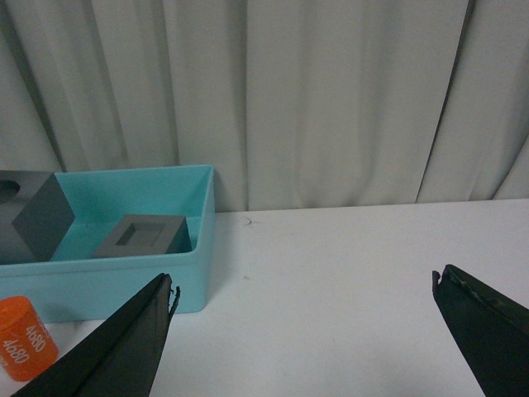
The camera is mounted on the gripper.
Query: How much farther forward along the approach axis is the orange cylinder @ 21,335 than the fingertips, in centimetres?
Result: 13.3cm
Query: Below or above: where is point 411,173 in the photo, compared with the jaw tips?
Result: Above
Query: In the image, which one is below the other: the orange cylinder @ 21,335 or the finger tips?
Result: The orange cylinder @ 21,335
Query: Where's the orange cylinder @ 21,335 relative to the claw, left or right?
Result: Left
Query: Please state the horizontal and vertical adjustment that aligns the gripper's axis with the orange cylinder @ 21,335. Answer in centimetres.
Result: Left by 24.6cm, down by 20.1cm
